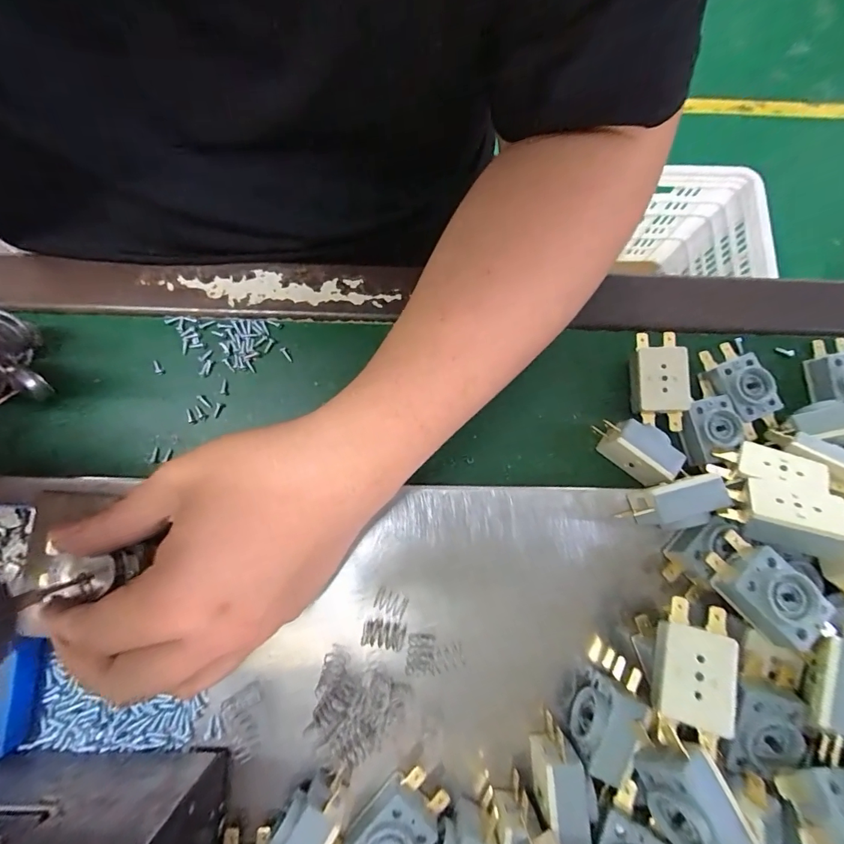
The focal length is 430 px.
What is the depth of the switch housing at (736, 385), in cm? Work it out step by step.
Endpoints: (702, 352), (774, 422)
Actual size: about 6.0 cm
Apparent size = sqrt((774 - 702)^2 + (422 - 352)^2) = 100 px
Depth = focal length * actual size / apparent size = 430 * 6.0 / 100 = 25.8 cm
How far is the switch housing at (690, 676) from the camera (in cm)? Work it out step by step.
Endpoints: (684, 597), (671, 743)
Actual size: about 6.3 cm
Apparent size = sqrt((684 - 671)^2 + (743 - 597)^2) = 147 px
Depth = focal length * actual size / apparent size = 430 * 6.3 / 147 = 18.4 cm
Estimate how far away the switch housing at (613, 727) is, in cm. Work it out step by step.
Endpoints: (625, 689), (588, 773)
Actual size: about 4.4 cm
Apparent size = sqrt((625 - 588)^2 + (773 - 689)^2) = 92 px
Depth = focal length * actual size / apparent size = 430 * 4.4 / 92 = 20.6 cm
